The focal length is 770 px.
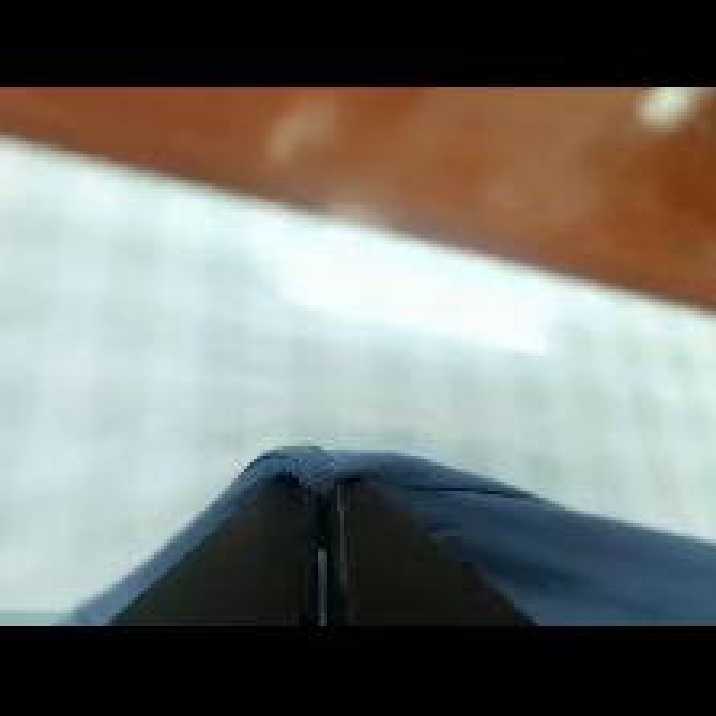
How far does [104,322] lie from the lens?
55.4 centimetres

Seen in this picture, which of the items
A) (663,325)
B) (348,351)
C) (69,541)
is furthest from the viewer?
(663,325)

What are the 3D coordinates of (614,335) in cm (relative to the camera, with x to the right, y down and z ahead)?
(27.1, -2.4, 82.4)

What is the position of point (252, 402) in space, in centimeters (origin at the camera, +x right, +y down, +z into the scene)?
(-8.0, 3.4, 58.3)

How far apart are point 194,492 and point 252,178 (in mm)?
291

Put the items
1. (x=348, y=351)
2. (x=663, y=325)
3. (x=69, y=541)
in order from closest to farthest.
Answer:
(x=69, y=541) → (x=348, y=351) → (x=663, y=325)

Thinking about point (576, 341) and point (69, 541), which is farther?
point (576, 341)

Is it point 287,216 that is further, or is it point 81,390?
point 287,216

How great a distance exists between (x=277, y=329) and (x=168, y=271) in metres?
0.097

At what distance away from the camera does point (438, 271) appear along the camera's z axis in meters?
0.745

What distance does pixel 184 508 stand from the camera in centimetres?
52.0

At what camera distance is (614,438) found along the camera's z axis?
75.3 cm

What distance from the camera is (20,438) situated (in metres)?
0.490

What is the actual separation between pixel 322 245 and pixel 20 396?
0.978 ft

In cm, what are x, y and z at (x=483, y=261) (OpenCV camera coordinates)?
(12.5, -9.7, 78.0)

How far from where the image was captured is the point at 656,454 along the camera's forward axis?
772mm

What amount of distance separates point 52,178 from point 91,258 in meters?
0.074

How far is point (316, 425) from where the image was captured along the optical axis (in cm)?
60.1

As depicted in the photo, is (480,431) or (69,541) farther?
(480,431)

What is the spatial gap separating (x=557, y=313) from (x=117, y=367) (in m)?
0.456

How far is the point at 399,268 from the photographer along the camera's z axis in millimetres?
724

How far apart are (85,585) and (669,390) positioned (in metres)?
0.622

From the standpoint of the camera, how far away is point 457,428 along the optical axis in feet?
2.185
